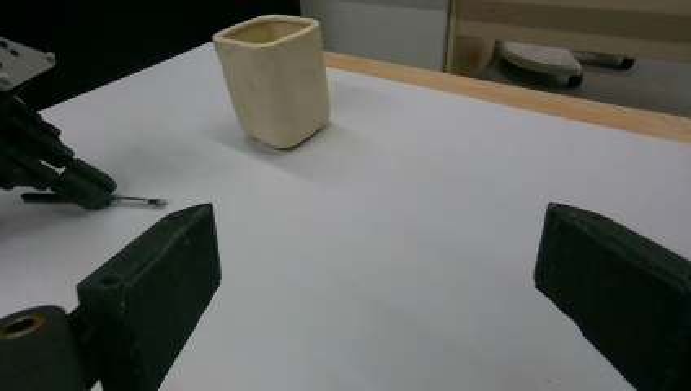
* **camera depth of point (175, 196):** 12.6in
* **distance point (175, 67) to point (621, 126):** 24.4in
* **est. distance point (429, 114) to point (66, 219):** 14.3in
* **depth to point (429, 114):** 15.3in
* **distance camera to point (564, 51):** 65.8in
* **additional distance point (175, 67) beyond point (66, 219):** 10.5in
